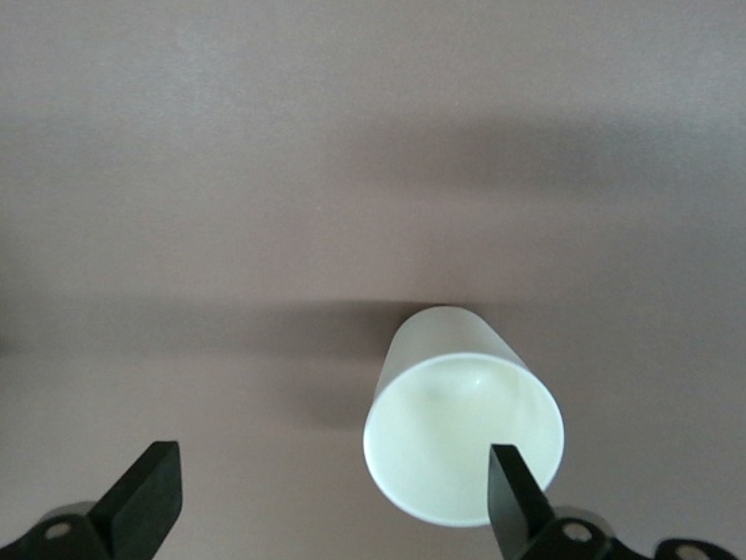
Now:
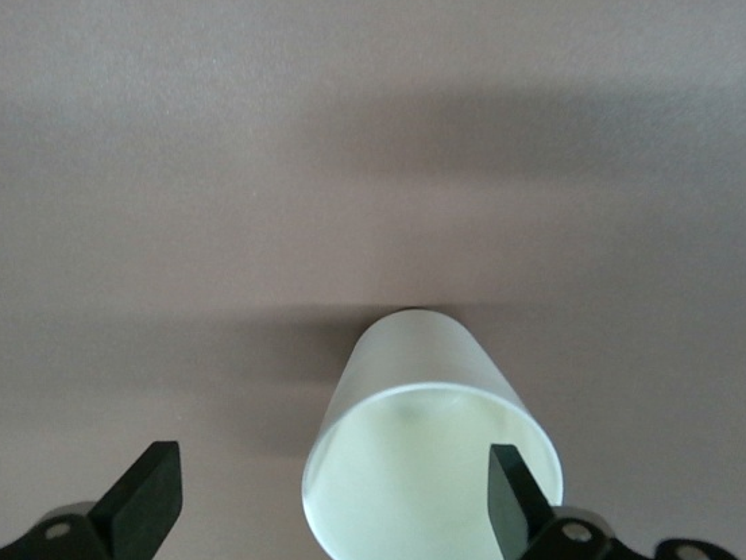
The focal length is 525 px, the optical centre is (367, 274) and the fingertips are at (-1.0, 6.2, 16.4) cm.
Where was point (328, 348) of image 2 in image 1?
[372, 335]
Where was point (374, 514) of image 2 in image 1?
[415, 467]
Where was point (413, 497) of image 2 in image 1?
[445, 456]
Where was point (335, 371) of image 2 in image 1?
[379, 356]
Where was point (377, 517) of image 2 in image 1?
[417, 469]
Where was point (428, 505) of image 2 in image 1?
[458, 462]
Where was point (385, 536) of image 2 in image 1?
[424, 483]
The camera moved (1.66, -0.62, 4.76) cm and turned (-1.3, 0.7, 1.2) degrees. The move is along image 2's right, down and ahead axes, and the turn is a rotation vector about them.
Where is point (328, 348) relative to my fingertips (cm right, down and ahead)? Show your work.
Match in image 1: (372, 335)
Lens distortion: small
Without the rotation = (372, 335) rotated by (1.3, -0.7, -1.2) degrees = (367, 323)
Parallax in x = 367 - 328 = 39 px
Pixels from centre = 367 - 367 = 0 px
Depth = (focal length * move right - pixels from centre * move ahead) / parallax = (525 * 1.66 - 0 * 4.76) / 39 = (871.5 - 0) / 39 = 871.5 / 39 = 22.3 cm
Right of the camera = (x - centre x) * depth / focal length = (328 - 367) * 22.3 / 525 = -1.7 cm
Down from the camera = (y - centre y) * depth / focal length = (348 - 274) * 22.3 / 525 = 3.1 cm
From the fingertips = (right, down, depth) - fingertips = (-1.7, 3.1, 22.3) - (-1.0, 6.2, 16.4) = (-0.7, -3.1, 5.9) cm
Would the fingertips close on that exact spot? no
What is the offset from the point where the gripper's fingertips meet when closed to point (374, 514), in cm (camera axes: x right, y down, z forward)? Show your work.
Match in image 1: (415, 467)
Lens distortion: small
Without the rotation = (415, 467) rotated by (1.3, -0.7, -1.2) degrees = (412, 452)
Parallax in y = 452 - 514 = -62 px
Pixels from centre = 452 - 274 = 178 px
Depth = (focal length * move down - pixels from centre * move ahead) / parallax = (525 * (-0.62) - 178 * 4.76) / (-62) = (-325.5 - 847.28) / (-62) = -1172.78 / (-62) = 18.9 cm
Right of the camera = (x - centre x) * depth / focal length = (374 - 367) * 18.9 / 525 = 0.3 cm
Down from the camera = (y - centre y) * depth / focal length = (514 - 274) * 18.9 / 525 = 8.6 cm
From the fingertips = (right, down, depth) - fingertips = (0.3, 8.6, 18.9) - (-1.0, 6.2, 16.4) = (1.3, 2.4, 2.5) cm
Would the fingertips close on that exact spot? no
